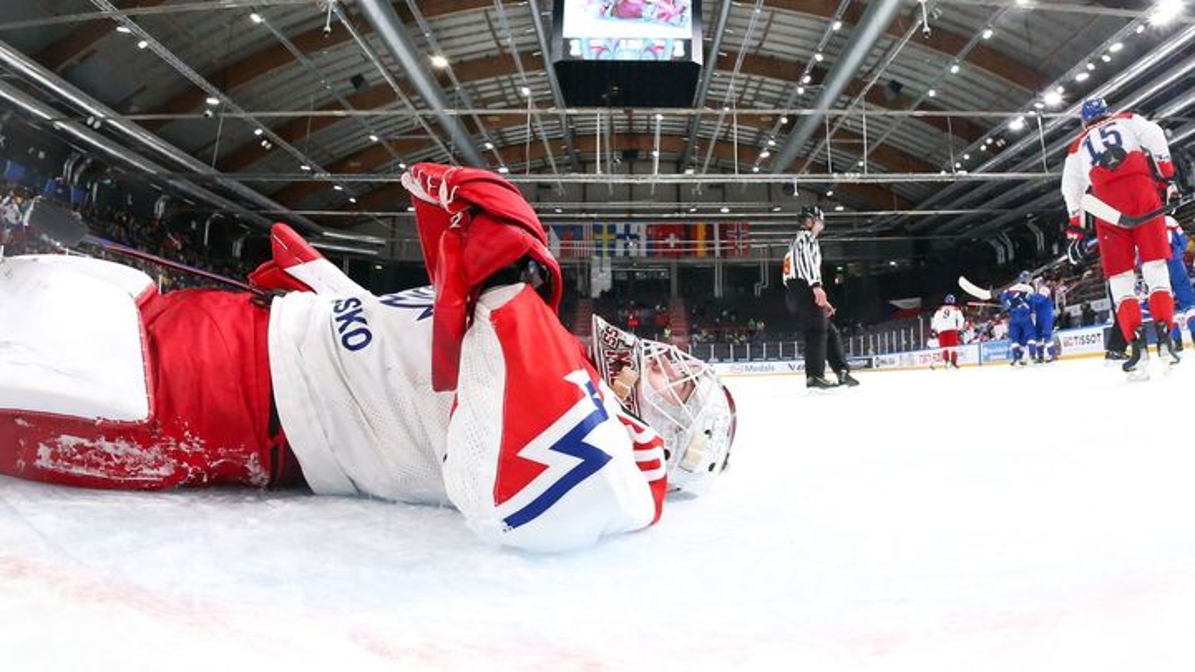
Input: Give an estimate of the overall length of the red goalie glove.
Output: about 0.39 metres
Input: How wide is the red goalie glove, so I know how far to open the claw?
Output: about 0.24 metres
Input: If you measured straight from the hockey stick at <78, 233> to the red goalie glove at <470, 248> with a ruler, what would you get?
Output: about 1.04 metres
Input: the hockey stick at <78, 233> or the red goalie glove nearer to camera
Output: the red goalie glove
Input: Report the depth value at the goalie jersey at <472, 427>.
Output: about 1.27 metres
